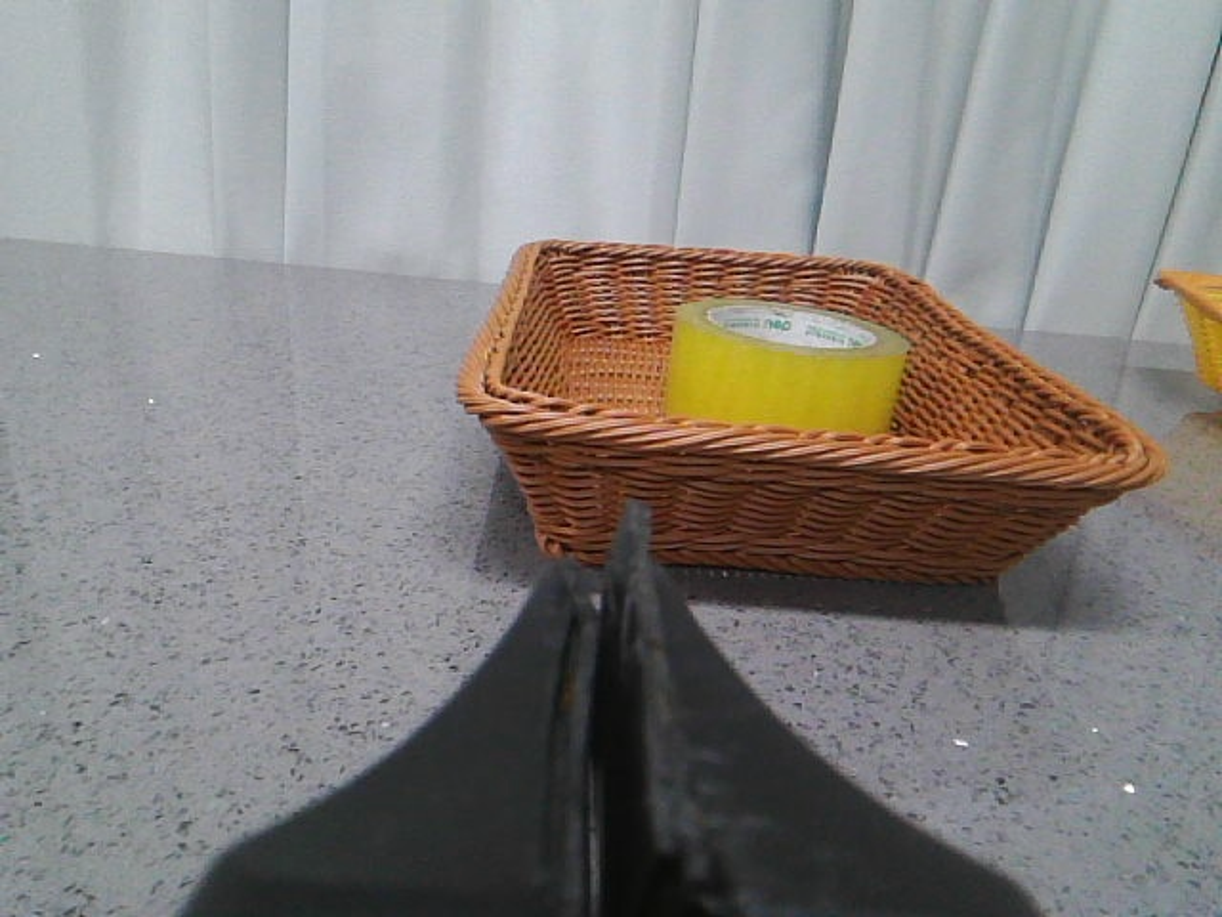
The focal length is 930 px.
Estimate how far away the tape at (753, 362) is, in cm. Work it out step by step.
True span ≈ 10.4 cm
Opposite edges: (670, 353), (900, 379)
Span in pixels = √((900 − 670)² + (379 − 353)²) = 231 px
Distance from the camera = focal length × true span / span in pixels = 930 × 10.4 / 231 = 41.9 cm
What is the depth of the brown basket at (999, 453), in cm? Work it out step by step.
True span ≈ 23.7 cm
Opposite edges: (460, 394), (1142, 434)
Span in pixels = √((1142 − 460)² + (434 − 394)²) = 683 px
Distance from the camera = focal length × true span / span in pixels = 930 × 23.7 / 683 = 32.3 cm
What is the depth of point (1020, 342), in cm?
75.4
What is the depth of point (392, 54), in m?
0.714
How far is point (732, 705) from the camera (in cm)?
8.2
